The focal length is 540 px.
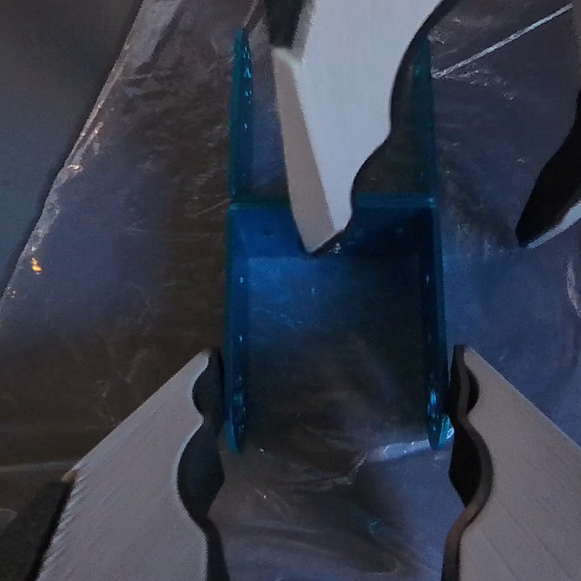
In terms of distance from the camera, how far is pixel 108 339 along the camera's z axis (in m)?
0.167

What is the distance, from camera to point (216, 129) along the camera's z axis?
196 mm

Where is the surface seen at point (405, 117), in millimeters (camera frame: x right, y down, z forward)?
(39, -54, 192)

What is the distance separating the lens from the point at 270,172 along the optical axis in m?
0.187

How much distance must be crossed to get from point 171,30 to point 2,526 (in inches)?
6.67

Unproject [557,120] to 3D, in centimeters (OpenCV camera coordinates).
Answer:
(9.0, -5.4, 19.0)

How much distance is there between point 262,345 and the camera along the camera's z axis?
16.2 cm

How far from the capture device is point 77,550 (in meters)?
0.074

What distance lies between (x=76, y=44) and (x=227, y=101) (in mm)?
57

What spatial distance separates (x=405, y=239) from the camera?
0.164 metres

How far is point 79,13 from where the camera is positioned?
220 millimetres

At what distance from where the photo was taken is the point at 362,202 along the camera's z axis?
0.152 metres

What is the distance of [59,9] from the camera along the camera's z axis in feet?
0.726

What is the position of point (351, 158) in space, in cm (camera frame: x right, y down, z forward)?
(1.3, -2.5, 11.7)
